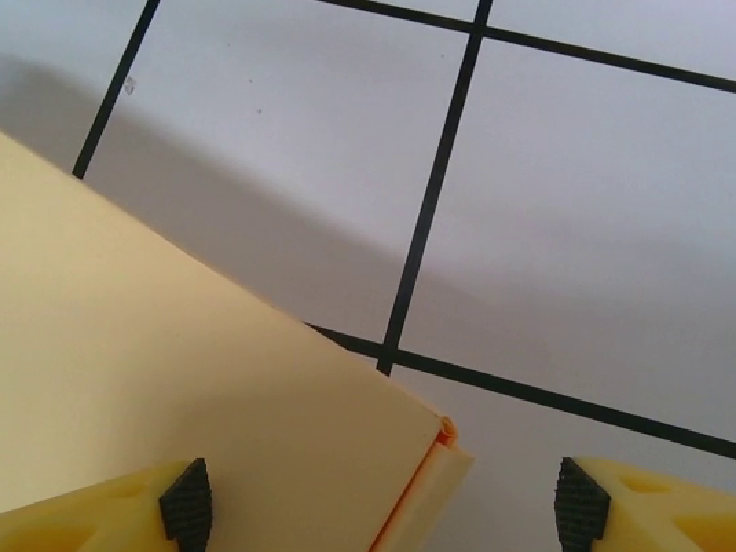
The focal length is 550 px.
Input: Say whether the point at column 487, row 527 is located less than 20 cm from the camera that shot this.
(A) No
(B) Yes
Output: (B)
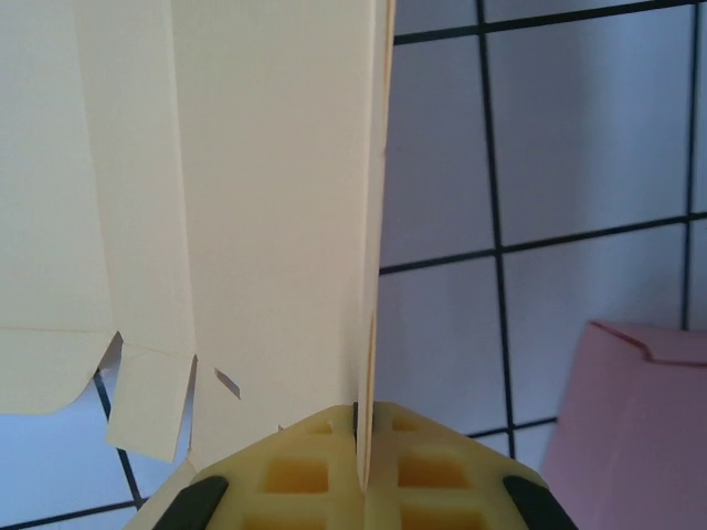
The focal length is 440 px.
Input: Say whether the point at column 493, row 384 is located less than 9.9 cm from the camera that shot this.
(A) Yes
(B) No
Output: (B)
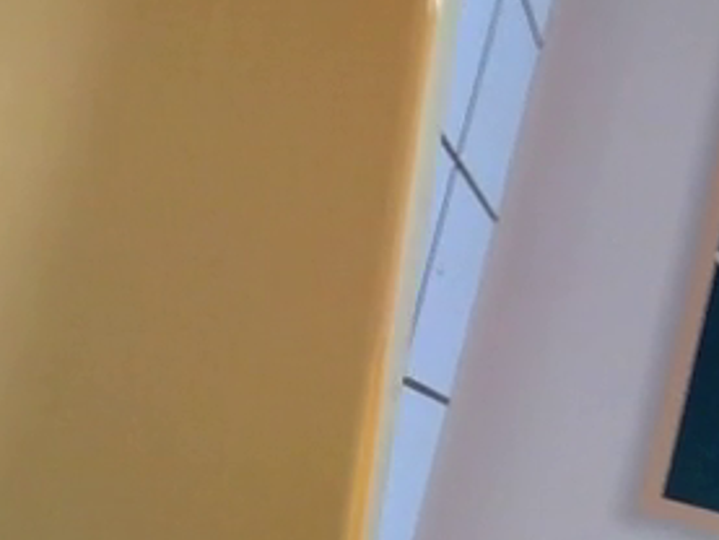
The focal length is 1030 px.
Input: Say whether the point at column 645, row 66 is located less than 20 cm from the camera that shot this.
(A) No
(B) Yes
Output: (A)
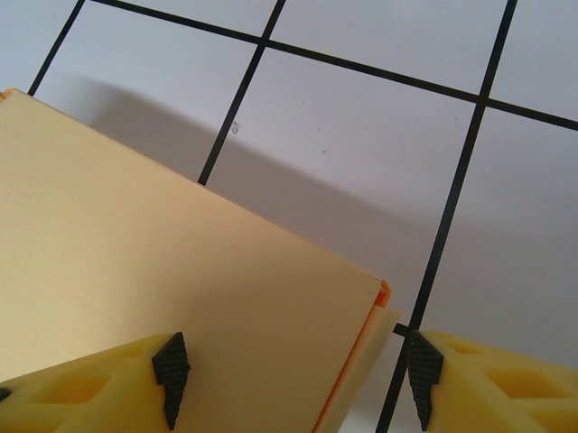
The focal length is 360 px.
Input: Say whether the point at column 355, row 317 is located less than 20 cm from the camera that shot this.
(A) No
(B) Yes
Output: (B)
